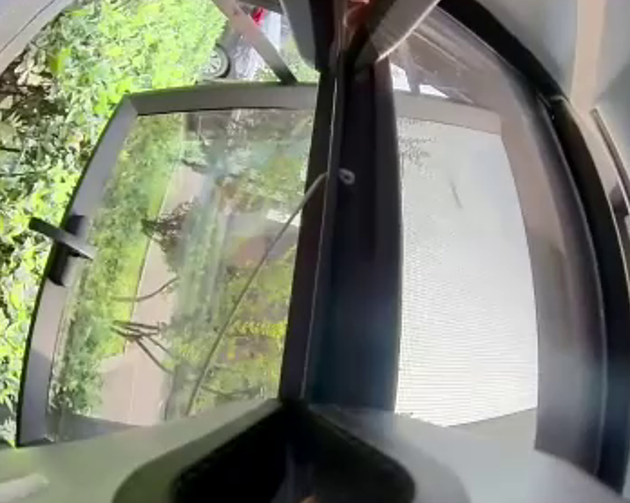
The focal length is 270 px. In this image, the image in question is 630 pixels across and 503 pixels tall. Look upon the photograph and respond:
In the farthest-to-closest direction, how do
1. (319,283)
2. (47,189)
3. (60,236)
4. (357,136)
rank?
(47,189), (60,236), (357,136), (319,283)

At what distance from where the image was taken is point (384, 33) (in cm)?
13.0

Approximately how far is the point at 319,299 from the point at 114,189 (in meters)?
0.51

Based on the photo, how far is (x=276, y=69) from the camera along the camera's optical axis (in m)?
0.43

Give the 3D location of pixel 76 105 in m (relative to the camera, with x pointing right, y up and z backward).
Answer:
(-0.529, 0.340, -0.453)

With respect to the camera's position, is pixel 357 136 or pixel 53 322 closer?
pixel 357 136

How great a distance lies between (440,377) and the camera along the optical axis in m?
0.32

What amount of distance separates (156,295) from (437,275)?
40.1 cm

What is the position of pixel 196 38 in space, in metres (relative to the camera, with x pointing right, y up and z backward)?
(-0.567, 1.067, -1.103)

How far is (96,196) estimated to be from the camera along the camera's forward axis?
1.343 feet

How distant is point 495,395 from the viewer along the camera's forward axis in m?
0.31

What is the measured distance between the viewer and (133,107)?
47.5 centimetres

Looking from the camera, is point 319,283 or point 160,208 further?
point 160,208

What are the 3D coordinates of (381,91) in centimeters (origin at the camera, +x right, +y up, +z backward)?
(4.1, 9.7, -15.3)

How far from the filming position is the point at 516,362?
1.078 ft

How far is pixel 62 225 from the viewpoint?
1.140 feet

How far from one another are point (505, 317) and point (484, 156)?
28.4 cm

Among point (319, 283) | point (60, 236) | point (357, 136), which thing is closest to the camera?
point (319, 283)

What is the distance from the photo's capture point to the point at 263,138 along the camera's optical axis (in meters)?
0.45

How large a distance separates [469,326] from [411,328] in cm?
8.7

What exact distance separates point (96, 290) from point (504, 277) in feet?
2.08

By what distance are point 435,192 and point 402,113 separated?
16.8cm

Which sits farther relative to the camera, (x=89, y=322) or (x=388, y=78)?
(x=89, y=322)
